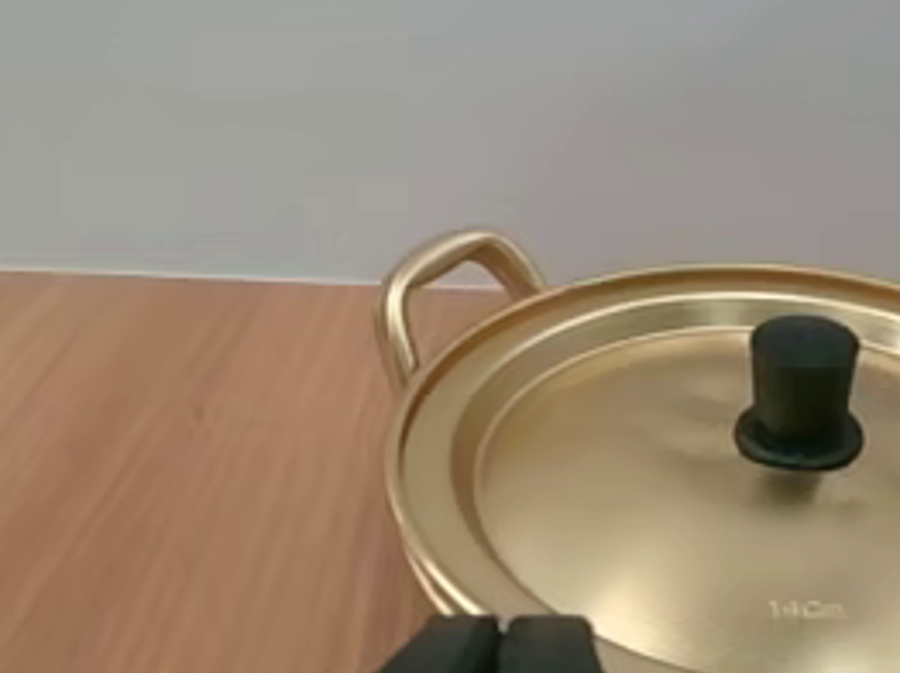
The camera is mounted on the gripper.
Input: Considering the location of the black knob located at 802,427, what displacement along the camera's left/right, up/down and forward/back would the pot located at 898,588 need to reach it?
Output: Left by 1.5 centimeters, then up by 2.8 centimeters, then forward by 2.6 centimeters.
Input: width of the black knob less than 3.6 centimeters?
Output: Yep.
